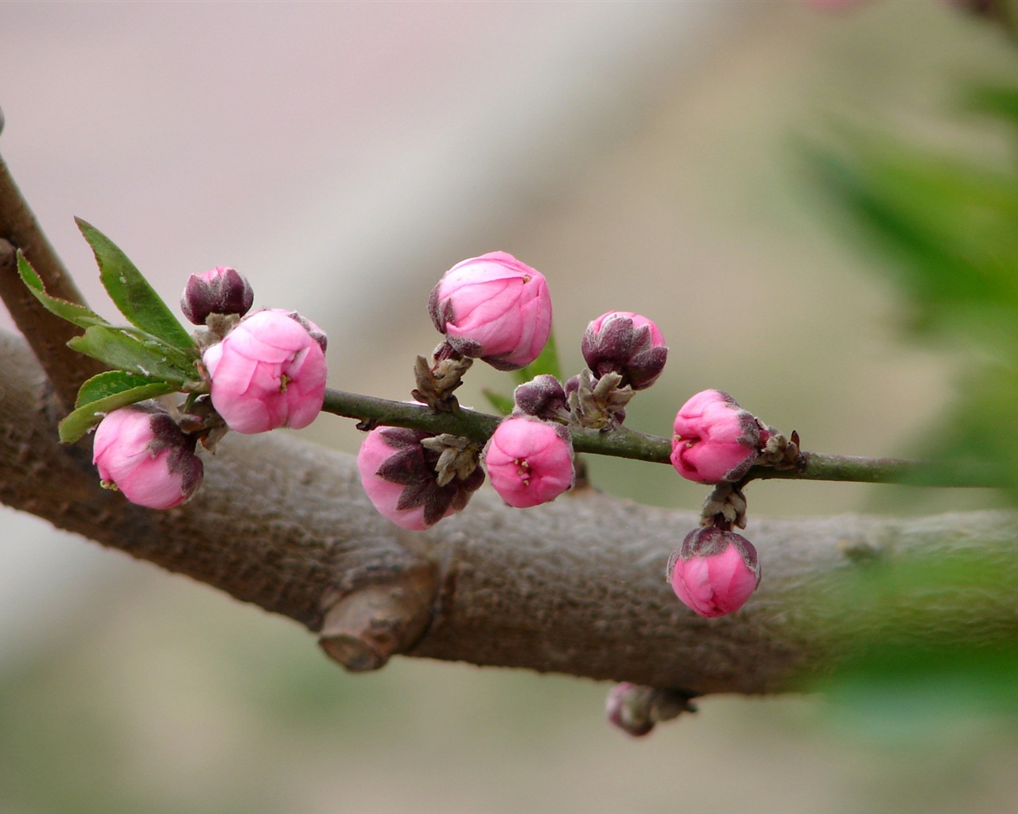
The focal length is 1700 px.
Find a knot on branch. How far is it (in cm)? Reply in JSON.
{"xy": [378, 618], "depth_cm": 24.7}
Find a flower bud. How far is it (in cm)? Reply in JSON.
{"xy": [494, 311], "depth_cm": 18.5}
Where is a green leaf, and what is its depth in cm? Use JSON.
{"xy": [134, 292], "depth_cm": 18.4}
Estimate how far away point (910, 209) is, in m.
0.141
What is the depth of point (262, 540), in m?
0.248
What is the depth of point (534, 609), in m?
0.255
